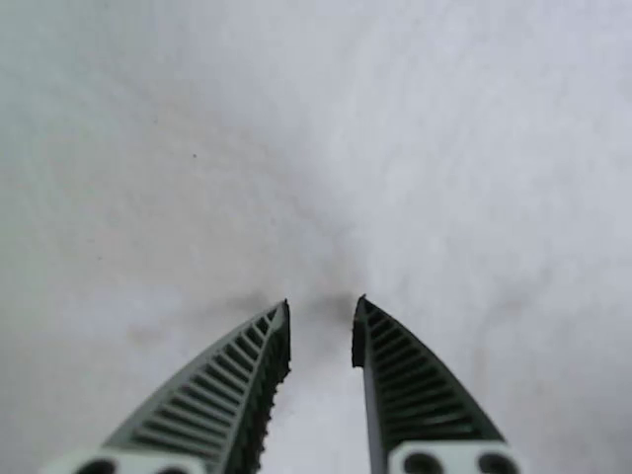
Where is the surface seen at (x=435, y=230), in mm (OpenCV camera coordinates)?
(34, -3, 126)

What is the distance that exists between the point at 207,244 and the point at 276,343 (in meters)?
0.037

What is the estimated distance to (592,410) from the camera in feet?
0.440

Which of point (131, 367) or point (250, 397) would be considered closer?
point (250, 397)

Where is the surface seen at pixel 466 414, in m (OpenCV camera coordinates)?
(0.029, 0.033, 0.085)

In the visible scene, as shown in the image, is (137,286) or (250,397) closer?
(250,397)

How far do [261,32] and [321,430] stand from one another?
0.114 metres

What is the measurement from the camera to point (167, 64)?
119mm

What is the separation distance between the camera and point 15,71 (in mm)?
119

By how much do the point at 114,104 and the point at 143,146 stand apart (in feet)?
0.044

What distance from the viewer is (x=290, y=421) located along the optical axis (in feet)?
0.439

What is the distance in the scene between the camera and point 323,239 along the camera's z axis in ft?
0.415

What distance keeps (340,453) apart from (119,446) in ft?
0.255

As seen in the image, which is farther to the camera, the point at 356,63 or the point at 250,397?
the point at 356,63

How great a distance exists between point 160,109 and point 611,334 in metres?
0.144

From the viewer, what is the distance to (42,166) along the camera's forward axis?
123mm

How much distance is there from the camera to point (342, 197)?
12.5cm

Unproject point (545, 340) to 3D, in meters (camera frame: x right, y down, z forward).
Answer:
(0.067, 0.029, 0.131)

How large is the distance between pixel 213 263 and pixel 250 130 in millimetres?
38

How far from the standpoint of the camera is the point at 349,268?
128mm

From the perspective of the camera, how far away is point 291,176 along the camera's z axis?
0.124 metres
